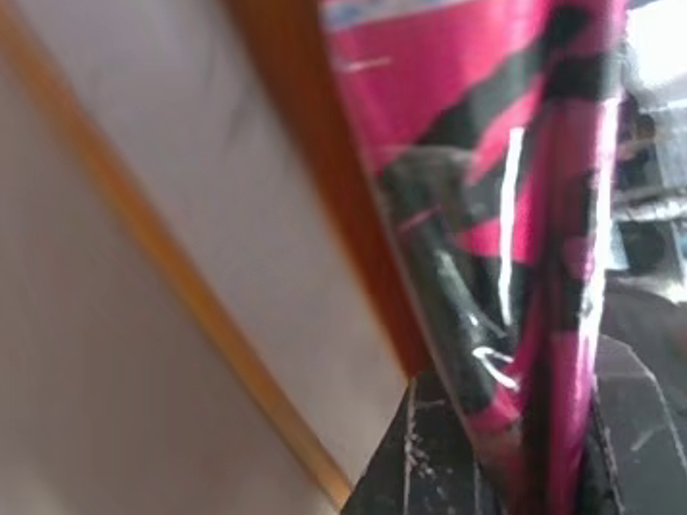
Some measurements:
Pixel x=599, y=391 from pixel x=407, y=229, distance, in inches? Roughly is fine. Spell it out.

One inch

How far back from the lens is pixel x=120, y=366, in inches? Roughly is fine. Spell it out.

Four inches

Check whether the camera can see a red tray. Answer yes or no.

No

